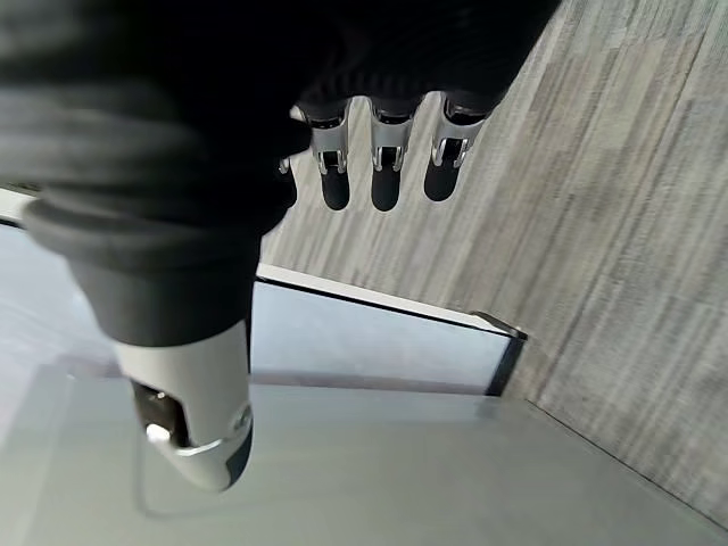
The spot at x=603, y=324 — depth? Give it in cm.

Approximately 65.7 centimeters

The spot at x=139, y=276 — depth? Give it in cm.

Approximately 5.1 centimeters

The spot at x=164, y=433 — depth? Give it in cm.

Approximately 6.3 centimeters

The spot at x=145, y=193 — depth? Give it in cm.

Approximately 4.6 centimeters

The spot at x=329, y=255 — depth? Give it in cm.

Approximately 145.5 centimeters

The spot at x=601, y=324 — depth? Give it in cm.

Approximately 65.9 centimeters

